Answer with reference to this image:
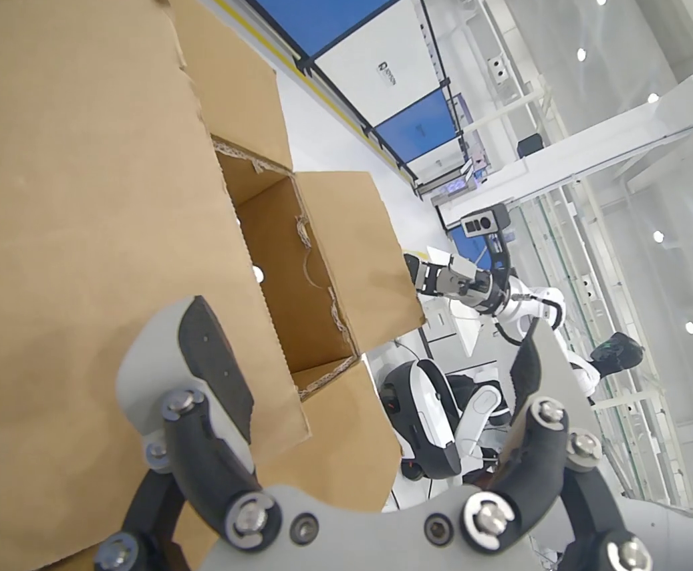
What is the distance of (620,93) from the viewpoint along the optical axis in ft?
14.784

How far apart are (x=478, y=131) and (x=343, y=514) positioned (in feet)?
22.611

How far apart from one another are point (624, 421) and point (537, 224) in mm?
4284

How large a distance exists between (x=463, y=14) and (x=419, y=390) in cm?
625.2

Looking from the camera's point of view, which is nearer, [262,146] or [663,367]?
[262,146]

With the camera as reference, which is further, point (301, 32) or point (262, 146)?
point (301, 32)

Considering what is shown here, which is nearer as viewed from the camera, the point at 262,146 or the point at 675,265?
the point at 262,146

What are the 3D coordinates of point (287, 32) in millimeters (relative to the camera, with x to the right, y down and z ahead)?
(-455, -1919, 2487)

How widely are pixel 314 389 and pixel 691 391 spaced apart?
7927mm

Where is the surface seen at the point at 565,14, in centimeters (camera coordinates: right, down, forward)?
(360.9, -455.5, 490.7)

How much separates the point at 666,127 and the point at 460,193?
3.090 m

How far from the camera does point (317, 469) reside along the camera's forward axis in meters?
0.227

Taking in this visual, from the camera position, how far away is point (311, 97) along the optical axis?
9.289 ft

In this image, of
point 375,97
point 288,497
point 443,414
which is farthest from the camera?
point 375,97

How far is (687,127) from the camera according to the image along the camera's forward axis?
137.81 inches

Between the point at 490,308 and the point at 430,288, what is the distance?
9.1cm

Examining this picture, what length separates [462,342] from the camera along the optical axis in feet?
5.019

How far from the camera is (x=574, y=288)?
6.006m

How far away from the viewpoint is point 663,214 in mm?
4811

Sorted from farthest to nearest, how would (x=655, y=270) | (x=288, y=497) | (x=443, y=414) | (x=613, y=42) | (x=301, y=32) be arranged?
1. (x=655, y=270)
2. (x=613, y=42)
3. (x=301, y=32)
4. (x=443, y=414)
5. (x=288, y=497)

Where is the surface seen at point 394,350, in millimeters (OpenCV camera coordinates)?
(361, 481, 2329)

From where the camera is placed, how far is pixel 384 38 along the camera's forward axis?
9.139 ft

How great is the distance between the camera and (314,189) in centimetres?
39.4
